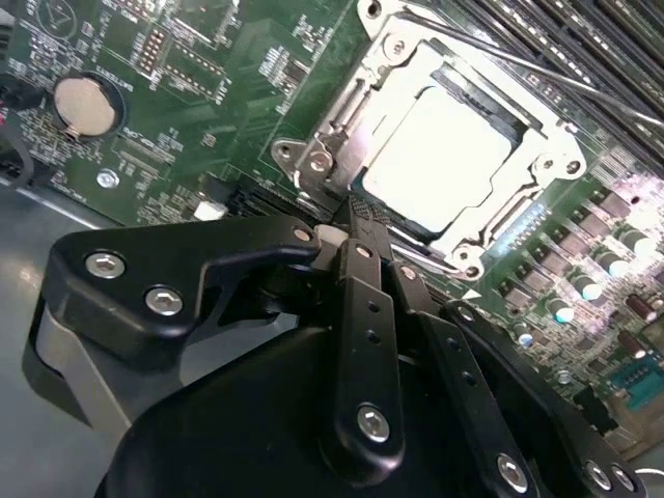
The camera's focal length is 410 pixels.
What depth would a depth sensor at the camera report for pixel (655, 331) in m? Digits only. 0.187
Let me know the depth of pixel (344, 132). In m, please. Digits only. 0.143
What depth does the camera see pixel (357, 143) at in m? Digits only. 0.144
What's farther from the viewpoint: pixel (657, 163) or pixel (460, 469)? pixel (657, 163)
